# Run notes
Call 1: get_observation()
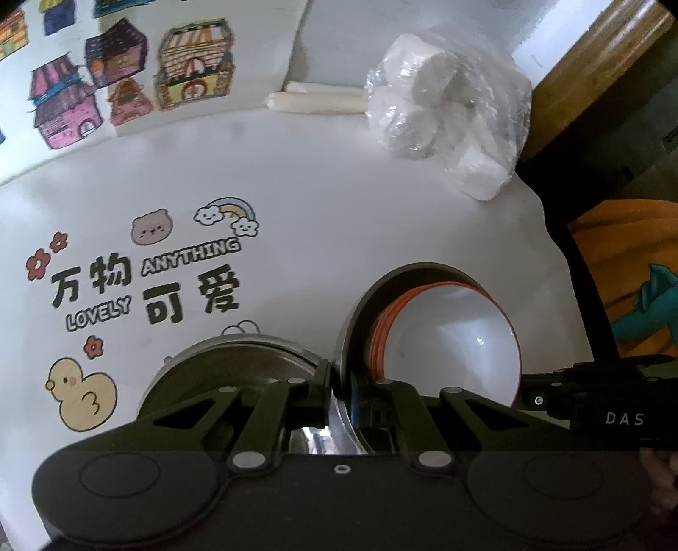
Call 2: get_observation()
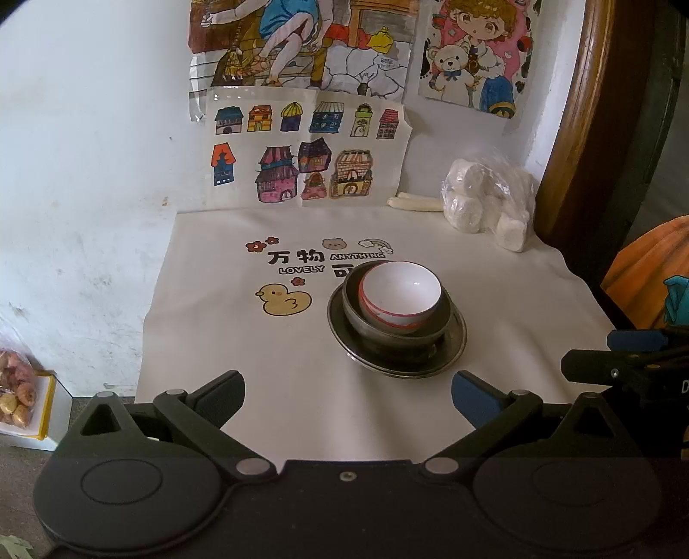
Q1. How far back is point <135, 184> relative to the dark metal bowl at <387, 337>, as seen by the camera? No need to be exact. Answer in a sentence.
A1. The depth of point <135, 184> minus the depth of the dark metal bowl at <387, 337> comes out to 16 cm.

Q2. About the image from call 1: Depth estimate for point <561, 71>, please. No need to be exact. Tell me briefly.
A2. In camera coordinates, point <561, 71> has a depth of 29 cm.

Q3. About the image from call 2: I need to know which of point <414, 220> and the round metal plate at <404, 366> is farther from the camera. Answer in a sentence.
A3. Ranking point <414, 220> and the round metal plate at <404, 366> by depth, the farther comes out as point <414, 220>.

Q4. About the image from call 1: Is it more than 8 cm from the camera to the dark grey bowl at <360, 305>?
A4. Yes.

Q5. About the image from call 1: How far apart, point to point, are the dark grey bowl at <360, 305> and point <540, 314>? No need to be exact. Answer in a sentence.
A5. Measured in 3D, the distance from the dark grey bowl at <360, 305> to point <540, 314> is 31 cm.

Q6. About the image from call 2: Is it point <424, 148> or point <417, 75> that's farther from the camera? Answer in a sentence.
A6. Of point <424, 148> and point <417, 75>, the more remote from the camera is point <424, 148>.

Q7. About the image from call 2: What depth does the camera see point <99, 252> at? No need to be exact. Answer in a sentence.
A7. The distance between the camera and point <99, 252> comes out to 54 cm.

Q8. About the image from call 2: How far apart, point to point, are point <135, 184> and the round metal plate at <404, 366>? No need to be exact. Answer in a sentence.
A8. The distance of point <135, 184> from the round metal plate at <404, 366> is about 55 cm.

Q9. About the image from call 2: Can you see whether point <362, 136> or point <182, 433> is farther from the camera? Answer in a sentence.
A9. Given point <362, 136> and point <182, 433>, the farther one from the lens is point <362, 136>.

